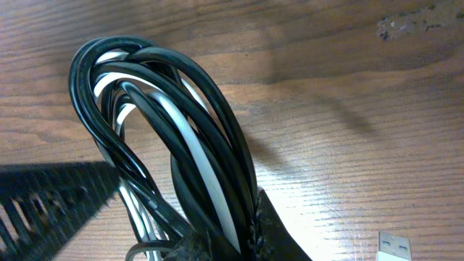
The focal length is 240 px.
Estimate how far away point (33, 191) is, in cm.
9.1
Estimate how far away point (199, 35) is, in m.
0.190
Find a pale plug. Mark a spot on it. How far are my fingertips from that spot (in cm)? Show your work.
Where the fingertips would meet: at (229, 215), depth ≈ 9.5 cm
Pale plug: at (396, 246), depth ≈ 16.7 cm
Forward = object depth - fingertip depth = 16.7 - 9.5 = 7.2 cm
Right of the fingertips ≈ 12.0 cm
Down from the fingertips ≈ 4.9 cm
Distance = √(forward² + right² + down²) = √(7.2² + 12.0² + 4.9²) = 14.8 cm
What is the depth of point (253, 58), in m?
0.182
